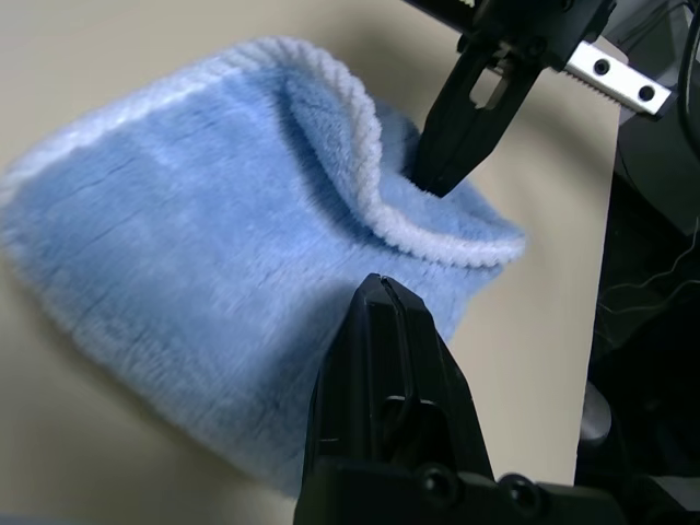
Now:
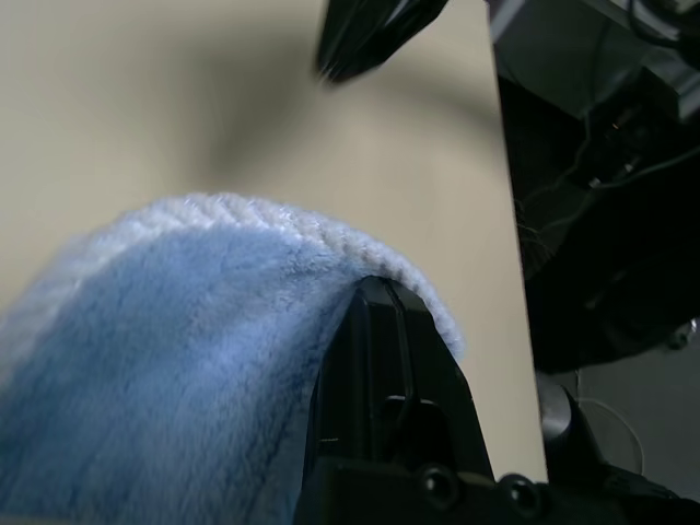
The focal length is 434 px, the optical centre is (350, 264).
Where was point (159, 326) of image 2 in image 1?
[303, 85]
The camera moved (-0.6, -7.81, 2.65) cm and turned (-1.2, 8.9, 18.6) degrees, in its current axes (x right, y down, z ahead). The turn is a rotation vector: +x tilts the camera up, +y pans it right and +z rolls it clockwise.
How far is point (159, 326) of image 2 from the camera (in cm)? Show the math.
Match in image 1: (303, 85)
Lens distortion: small
With the camera's turn undone = (303, 85) rotated by (1.2, -8.9, -18.6) degrees = (174, 104)
Parallax in y = 104 - 326 = -222 px
Pixels from centre = 104 - 264 = -160 px
Depth = (focal length × move down - pixels from centre × move ahead) / parallax = (434 × (-7.81) - (-160) × 2.65) / (-222) = (-3389.54 - (-424)) / (-222) = -2965.54 / (-222) = 13.4 cm
